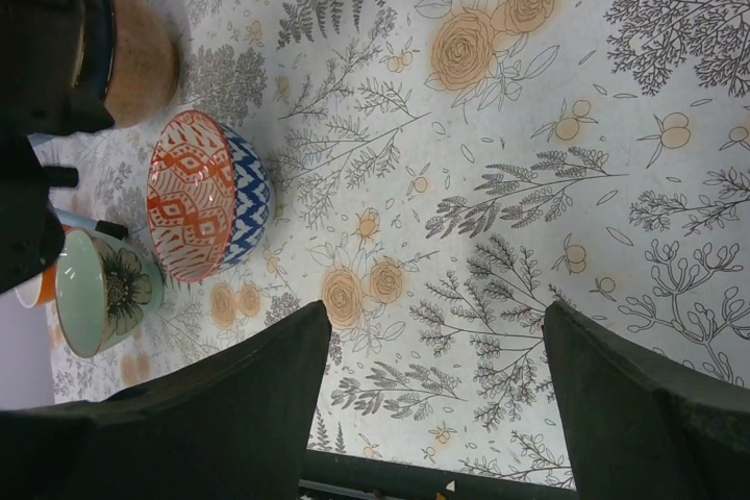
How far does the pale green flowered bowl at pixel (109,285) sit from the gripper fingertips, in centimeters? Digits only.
35.9
